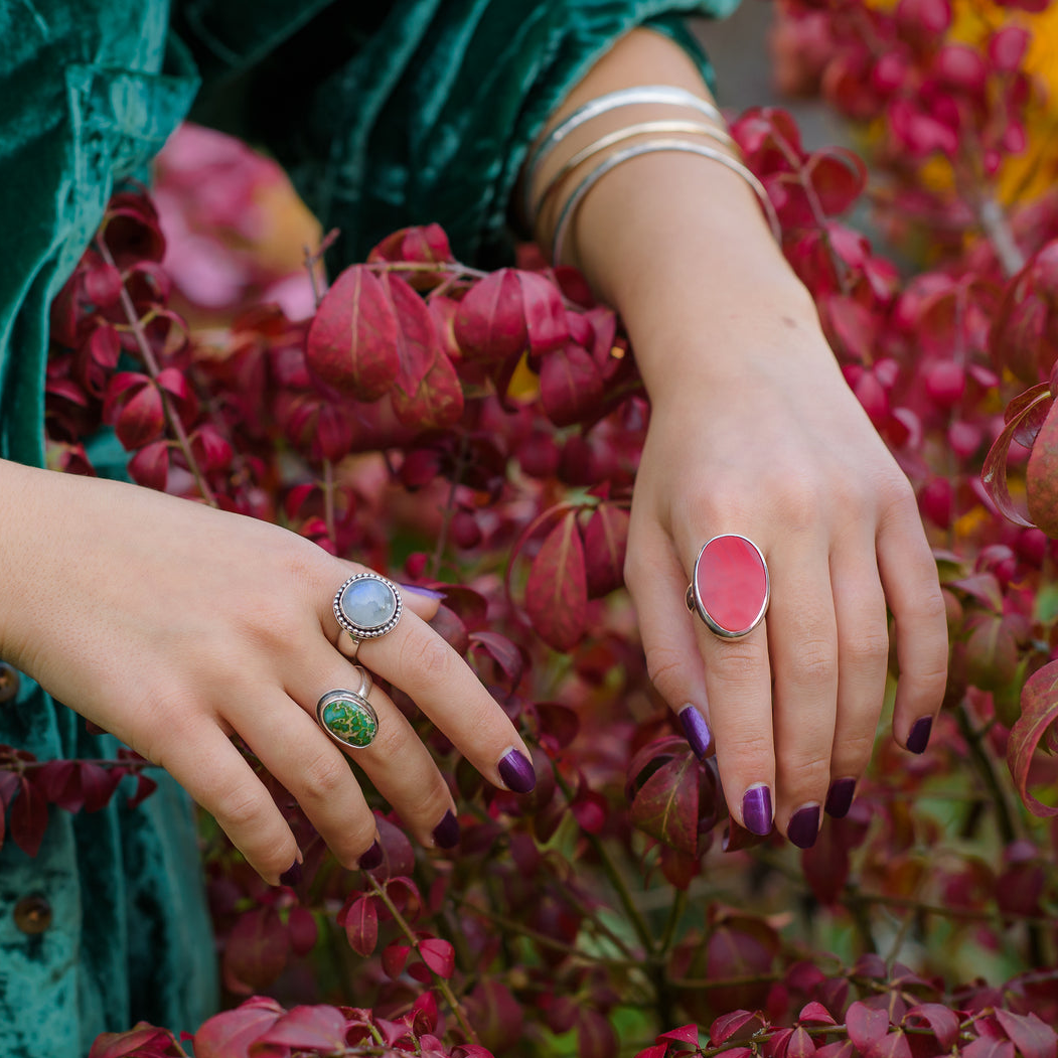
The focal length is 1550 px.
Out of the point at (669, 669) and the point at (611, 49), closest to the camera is the point at (669, 669).
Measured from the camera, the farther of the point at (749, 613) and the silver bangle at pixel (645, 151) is the silver bangle at pixel (645, 151).
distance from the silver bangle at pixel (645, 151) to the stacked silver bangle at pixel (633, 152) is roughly 0.004 metres
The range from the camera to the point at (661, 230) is 0.460 metres.
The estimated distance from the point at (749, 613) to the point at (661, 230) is 0.133 metres.
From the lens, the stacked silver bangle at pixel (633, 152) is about 0.489 metres away.
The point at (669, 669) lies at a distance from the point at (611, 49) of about 0.238 metres.
